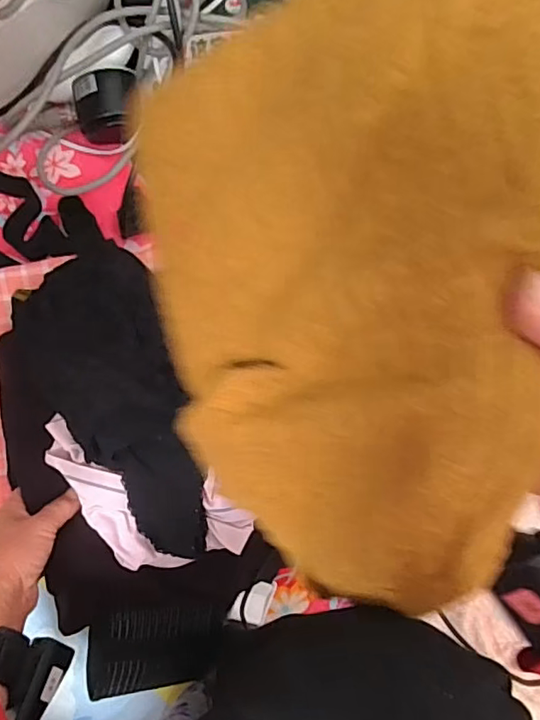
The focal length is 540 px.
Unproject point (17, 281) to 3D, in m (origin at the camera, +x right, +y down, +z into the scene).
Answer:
(-0.252, -0.075, 0.524)

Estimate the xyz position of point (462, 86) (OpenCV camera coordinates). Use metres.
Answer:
(0.064, -0.091, 0.210)

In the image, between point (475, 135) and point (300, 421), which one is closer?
point (475, 135)

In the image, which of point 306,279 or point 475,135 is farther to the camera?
point 306,279

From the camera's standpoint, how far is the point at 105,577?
0.458 metres

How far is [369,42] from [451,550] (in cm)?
19.7

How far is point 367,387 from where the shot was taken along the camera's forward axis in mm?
226

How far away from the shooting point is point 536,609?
0.270 meters

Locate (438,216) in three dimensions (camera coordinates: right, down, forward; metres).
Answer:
(0.059, -0.049, 0.213)

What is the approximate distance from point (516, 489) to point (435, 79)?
15.8 cm

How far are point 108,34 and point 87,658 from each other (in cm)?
61.5

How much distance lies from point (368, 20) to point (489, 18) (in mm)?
39

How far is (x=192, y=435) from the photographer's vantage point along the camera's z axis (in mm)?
281

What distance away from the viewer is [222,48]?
0.774ft

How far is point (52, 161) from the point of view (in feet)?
1.900

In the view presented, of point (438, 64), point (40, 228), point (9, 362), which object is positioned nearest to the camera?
point (438, 64)

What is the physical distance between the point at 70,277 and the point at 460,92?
14.75 inches

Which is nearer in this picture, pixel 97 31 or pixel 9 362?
pixel 9 362

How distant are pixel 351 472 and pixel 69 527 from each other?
315 millimetres

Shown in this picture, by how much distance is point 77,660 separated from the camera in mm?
483

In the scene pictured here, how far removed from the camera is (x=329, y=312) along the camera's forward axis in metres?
0.228

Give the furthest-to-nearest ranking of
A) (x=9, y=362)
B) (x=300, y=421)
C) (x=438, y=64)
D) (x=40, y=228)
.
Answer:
(x=40, y=228) → (x=9, y=362) → (x=300, y=421) → (x=438, y=64)

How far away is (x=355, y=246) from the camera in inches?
8.68
